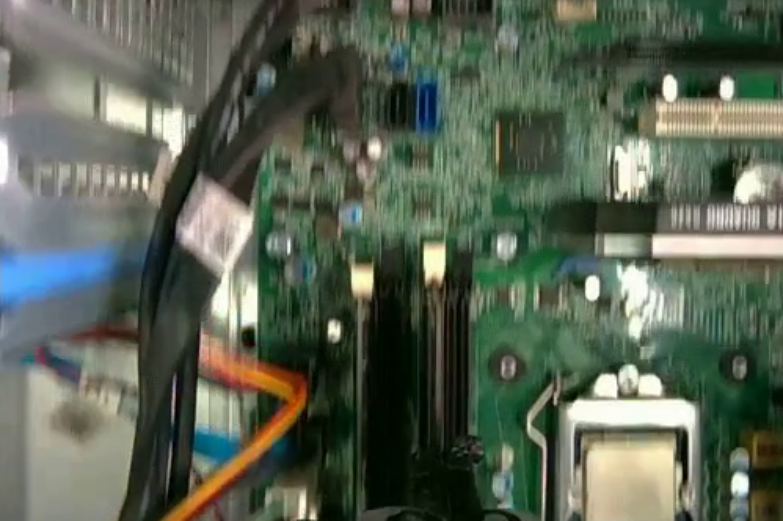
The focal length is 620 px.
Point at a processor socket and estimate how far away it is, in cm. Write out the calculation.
Pixel: (628, 451)
Edge pixels: (556, 468), (700, 476)
Span in the image = sqrt((700 - 556)**2 + (476 - 468)**2) = 144 px
Real span ~ 4.6 cm
Depth = focal length * real span / span in the image = 620 * 4.6 / 144 = 19.8 cm
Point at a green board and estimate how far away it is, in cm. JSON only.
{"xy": [531, 124], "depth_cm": 19.8}
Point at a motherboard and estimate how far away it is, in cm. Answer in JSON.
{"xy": [597, 244], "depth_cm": 13.4}
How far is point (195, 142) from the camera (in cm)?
14.1
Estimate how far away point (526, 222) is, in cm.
19.9
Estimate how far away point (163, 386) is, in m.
0.14
